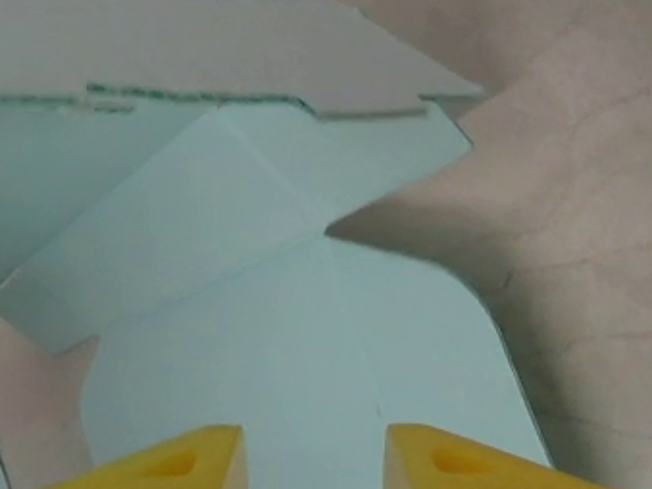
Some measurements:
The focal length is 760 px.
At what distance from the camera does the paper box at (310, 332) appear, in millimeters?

205

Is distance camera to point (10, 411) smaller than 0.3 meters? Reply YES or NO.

NO

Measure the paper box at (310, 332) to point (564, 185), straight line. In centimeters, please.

8.3

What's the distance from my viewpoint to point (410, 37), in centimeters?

16.6

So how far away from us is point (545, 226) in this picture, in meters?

0.154

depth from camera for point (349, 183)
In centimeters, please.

18.1

